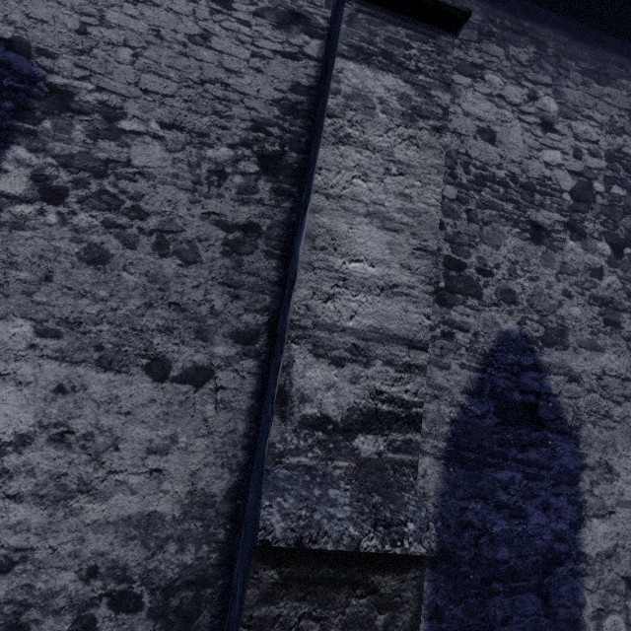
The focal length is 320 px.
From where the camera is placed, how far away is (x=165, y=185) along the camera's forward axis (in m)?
2.28

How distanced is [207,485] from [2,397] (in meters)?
1.35

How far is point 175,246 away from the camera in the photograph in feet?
7.33

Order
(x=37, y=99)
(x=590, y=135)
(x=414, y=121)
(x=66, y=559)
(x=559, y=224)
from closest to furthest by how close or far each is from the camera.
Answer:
(x=414, y=121) < (x=66, y=559) < (x=37, y=99) < (x=559, y=224) < (x=590, y=135)

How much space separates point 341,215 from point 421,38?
1.18 metres

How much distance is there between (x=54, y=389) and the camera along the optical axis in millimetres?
1970

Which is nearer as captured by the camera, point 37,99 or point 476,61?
point 37,99

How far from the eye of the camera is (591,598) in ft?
8.07

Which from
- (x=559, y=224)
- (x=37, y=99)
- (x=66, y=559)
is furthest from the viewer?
(x=559, y=224)

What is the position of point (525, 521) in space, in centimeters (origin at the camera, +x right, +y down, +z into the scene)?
(163, 159, 245)

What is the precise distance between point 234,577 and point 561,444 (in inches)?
104

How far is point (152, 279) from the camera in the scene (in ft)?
7.13

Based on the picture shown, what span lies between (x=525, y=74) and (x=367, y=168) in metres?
2.98

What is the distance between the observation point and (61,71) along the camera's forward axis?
225 cm

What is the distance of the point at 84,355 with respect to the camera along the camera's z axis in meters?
2.03

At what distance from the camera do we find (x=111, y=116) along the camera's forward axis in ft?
7.47

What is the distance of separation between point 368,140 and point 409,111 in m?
0.30

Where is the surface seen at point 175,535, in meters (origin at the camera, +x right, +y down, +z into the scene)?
(-0.88, 1.39, 1.98)

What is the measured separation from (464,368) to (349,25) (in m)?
2.36

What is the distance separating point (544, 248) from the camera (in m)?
2.86

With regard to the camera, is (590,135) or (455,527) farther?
(590,135)

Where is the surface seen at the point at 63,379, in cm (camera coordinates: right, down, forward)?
(-159, 40, 199)
